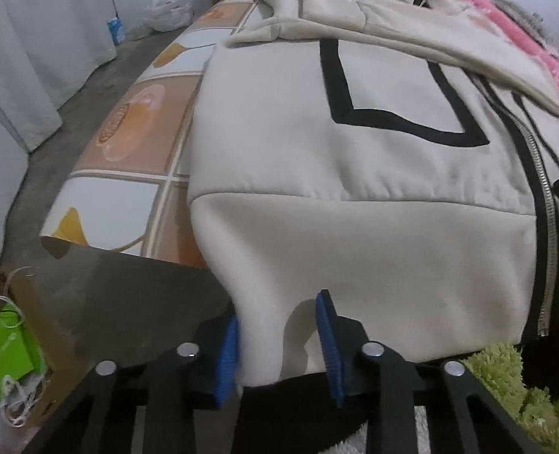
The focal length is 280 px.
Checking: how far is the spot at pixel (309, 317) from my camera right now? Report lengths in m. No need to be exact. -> 0.12 m
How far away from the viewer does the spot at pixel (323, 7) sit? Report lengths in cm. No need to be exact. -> 22 cm
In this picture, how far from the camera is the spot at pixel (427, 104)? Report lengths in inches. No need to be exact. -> 7 in
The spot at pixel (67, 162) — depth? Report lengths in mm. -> 763 mm
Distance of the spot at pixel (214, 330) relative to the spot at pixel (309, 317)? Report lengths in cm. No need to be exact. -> 5 cm
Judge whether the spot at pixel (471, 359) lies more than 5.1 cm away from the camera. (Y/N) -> Y
